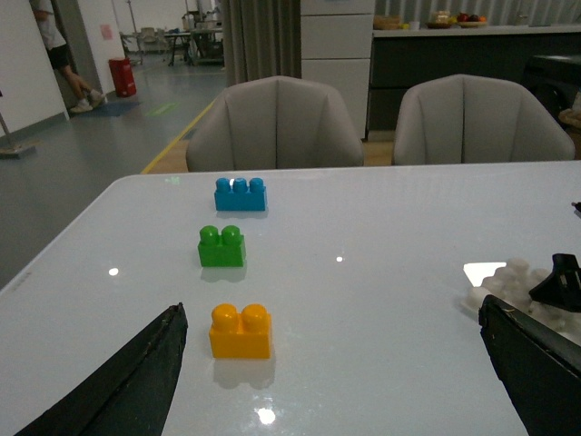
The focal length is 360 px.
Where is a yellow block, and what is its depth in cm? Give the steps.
Position in the image: (241, 331)
Endpoints: (210, 331), (270, 331)
Size in pixels = 270 - 210 = 60 px
True size ~ 6.6 cm
Distance = focal length * true size / size in pixels = 360 * 6.6 / 60 = 39.6 cm
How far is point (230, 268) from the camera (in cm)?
55.3
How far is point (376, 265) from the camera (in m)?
0.546
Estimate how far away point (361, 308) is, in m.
0.468
